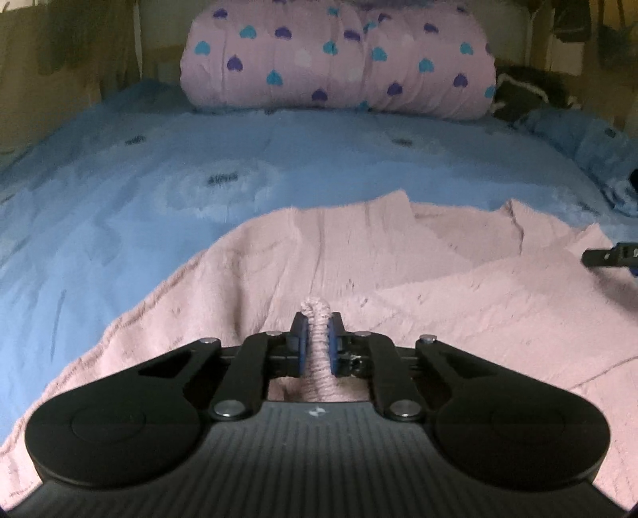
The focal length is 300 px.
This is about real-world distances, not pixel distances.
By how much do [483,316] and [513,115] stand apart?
3.353 feet

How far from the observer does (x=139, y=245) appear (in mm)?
261

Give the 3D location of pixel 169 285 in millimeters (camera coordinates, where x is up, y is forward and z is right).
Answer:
(-27, 208, -115)

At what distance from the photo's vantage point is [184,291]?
20.6cm

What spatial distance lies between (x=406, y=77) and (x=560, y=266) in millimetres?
600

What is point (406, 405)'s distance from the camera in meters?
0.060

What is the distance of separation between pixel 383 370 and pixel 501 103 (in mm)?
1181

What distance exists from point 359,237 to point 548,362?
0.627ft

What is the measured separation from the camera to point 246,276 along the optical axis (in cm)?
21.9

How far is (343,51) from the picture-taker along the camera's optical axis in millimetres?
600

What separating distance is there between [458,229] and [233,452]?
0.292 metres

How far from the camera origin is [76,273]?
0.732ft

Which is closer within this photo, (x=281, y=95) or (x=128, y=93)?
(x=281, y=95)

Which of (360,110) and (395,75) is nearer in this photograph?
(395,75)

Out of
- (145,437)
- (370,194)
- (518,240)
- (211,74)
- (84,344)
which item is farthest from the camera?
(211,74)

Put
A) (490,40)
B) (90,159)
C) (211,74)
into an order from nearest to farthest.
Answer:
(90,159) → (211,74) → (490,40)

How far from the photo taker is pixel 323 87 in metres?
0.654

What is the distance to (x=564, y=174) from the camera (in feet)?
1.564

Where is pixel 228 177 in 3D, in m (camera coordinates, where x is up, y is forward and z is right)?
(0.097, 0.378, -0.122)

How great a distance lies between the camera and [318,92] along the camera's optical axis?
667mm

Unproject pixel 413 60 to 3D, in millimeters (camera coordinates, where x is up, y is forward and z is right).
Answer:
(466, 598, 229)

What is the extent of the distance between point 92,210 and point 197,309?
30.1 cm

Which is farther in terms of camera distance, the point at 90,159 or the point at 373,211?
the point at 90,159
